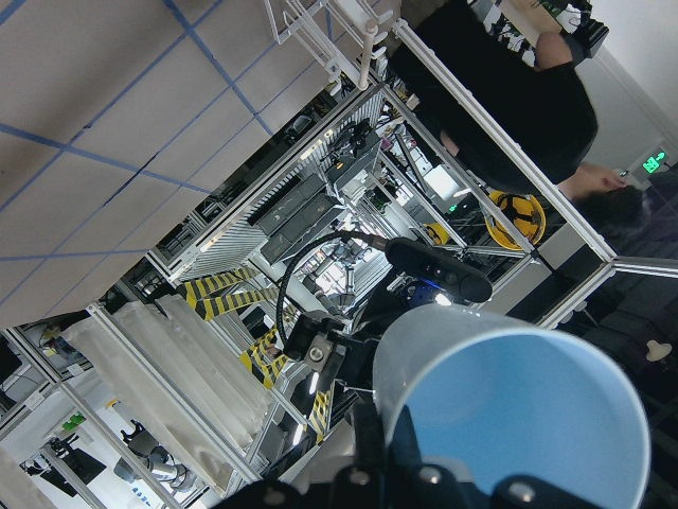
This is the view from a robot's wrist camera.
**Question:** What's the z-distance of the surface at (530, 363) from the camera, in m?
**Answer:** 0.195 m.

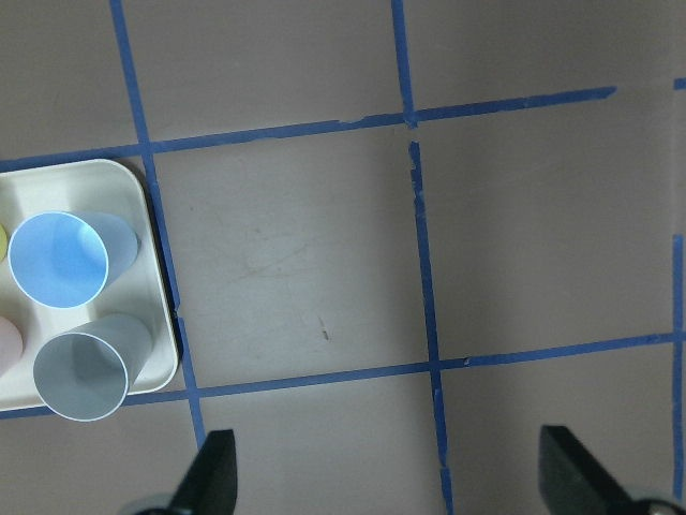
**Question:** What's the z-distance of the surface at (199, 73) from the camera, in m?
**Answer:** 0.435 m.

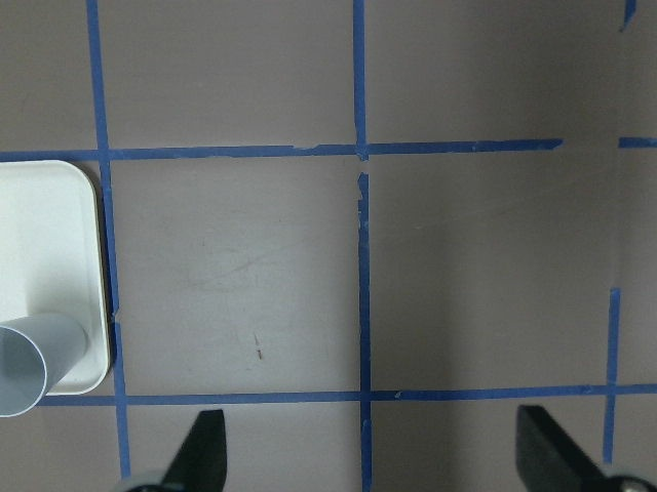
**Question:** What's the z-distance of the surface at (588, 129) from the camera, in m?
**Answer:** 0.439 m.

